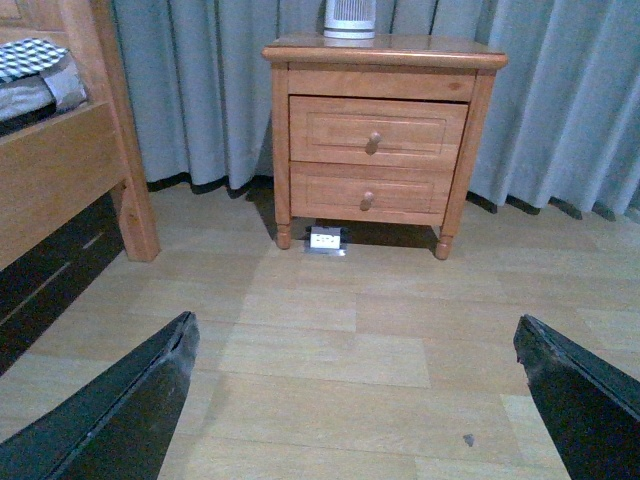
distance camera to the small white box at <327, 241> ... 41.9 inches
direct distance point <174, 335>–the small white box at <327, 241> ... 38.6 inches
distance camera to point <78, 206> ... 28.1 inches
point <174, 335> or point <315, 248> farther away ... point <315, 248>
